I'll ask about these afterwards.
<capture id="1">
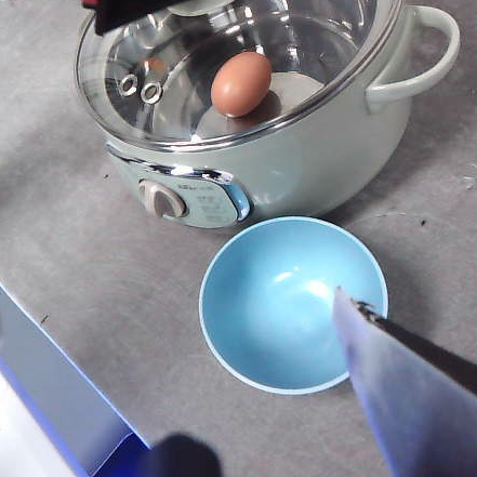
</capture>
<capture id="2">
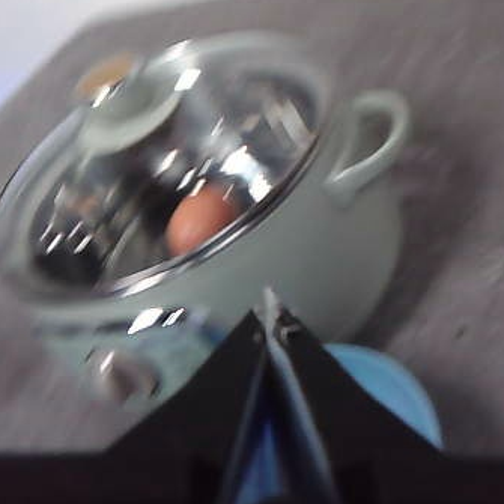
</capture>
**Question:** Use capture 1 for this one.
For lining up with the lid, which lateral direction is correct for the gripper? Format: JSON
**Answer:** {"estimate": "right"}

